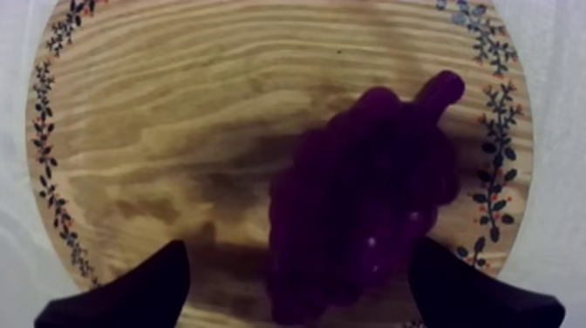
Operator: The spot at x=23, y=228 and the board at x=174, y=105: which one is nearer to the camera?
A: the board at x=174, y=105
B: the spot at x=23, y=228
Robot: A
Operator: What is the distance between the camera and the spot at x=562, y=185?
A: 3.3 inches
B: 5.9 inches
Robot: B
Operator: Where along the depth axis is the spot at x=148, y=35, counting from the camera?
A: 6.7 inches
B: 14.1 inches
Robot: A
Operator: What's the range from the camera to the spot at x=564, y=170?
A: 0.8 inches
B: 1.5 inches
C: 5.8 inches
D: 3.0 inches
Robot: C
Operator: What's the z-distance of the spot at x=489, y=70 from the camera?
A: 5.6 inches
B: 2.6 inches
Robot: A
